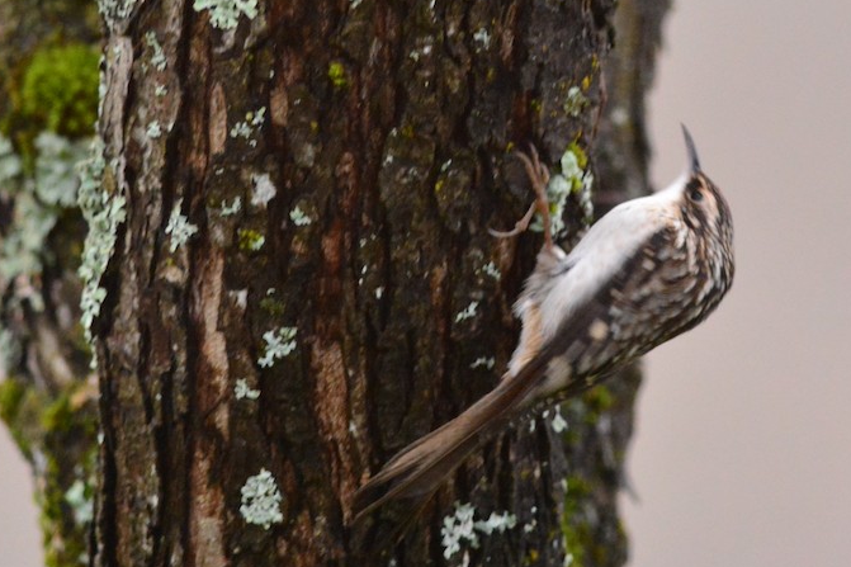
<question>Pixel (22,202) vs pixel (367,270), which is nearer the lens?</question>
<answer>pixel (367,270)</answer>
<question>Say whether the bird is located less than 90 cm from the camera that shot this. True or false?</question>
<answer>True.</answer>
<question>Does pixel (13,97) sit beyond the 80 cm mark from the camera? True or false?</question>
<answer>False.</answer>
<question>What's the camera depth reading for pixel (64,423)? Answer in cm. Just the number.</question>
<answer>54.3</answer>
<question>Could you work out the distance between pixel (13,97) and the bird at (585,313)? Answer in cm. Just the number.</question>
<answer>15.9</answer>
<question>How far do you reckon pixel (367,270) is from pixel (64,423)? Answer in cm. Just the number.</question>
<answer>13.1</answer>
